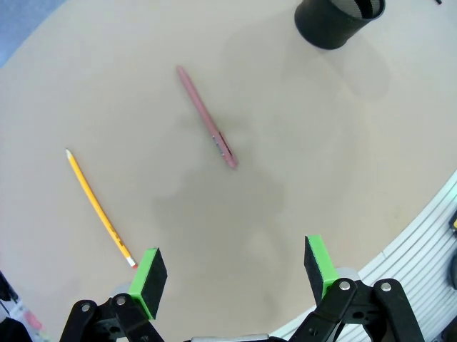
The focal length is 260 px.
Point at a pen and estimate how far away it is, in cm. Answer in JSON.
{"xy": [227, 154], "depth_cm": 30.8}
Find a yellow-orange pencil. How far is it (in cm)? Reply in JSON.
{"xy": [83, 182], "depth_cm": 30.0}
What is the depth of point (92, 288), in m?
0.322
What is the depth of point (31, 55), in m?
0.280
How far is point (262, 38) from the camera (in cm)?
29.8
